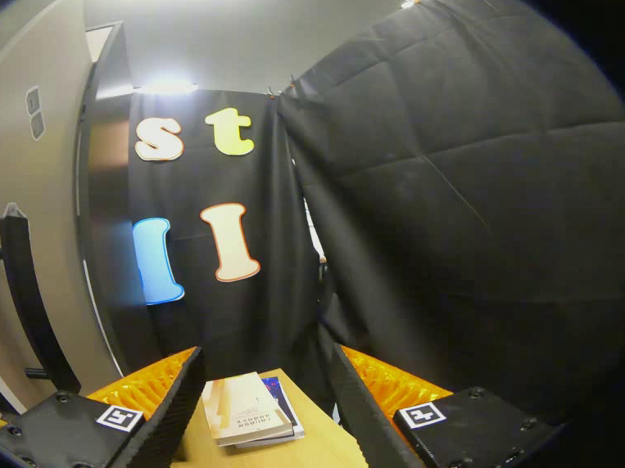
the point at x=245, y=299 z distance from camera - 87.8 cm
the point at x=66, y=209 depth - 21.0 cm
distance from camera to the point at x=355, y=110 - 72.0 cm
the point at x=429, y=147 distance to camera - 55.1 cm
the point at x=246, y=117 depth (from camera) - 101.4 cm
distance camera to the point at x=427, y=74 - 48.7 cm
